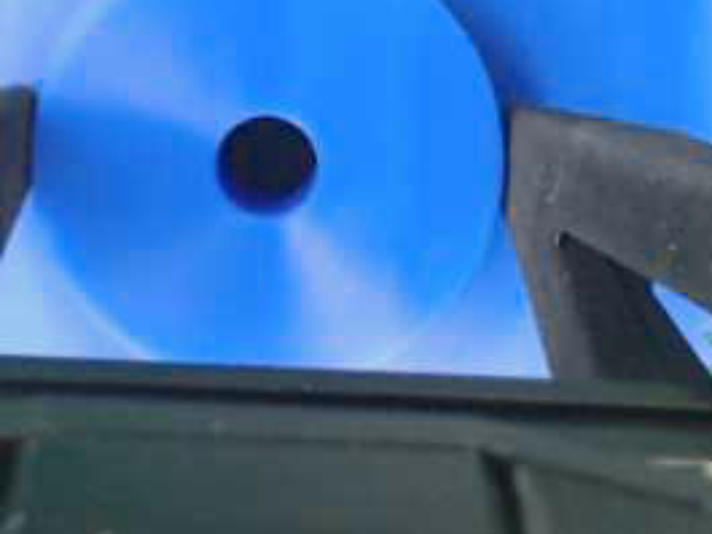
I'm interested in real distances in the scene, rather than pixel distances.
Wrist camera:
What's the as-the-crow-flies distance from pixel (232, 521) to pixel (213, 143)?
109 millimetres

camera to pixel (33, 377) distance pls
129 millimetres

Pixel (431, 119): less than 300 millimetres from camera?
yep

depth check: pixel (232, 521) beyond pixel (38, 377)?
nope

Can you estimate how far pixel (57, 232) is from pixel (33, 377)?
71 millimetres

From the viewpoint of this shot, is pixel (213, 143) under 300 millimetres away?
yep

At what distance from the camera does pixel (57, 232) appear?
198 millimetres

